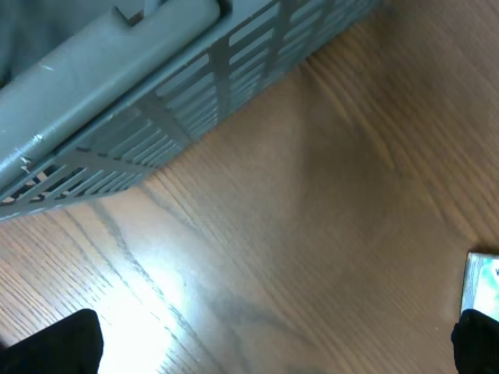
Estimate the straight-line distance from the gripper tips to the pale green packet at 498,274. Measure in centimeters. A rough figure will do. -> 33 centimeters
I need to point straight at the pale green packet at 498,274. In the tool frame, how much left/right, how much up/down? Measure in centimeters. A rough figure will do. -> right: 21 centimeters; down: 14 centimeters
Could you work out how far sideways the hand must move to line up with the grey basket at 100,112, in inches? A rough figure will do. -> left: 2 inches
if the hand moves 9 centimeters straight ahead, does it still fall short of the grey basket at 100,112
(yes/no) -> no
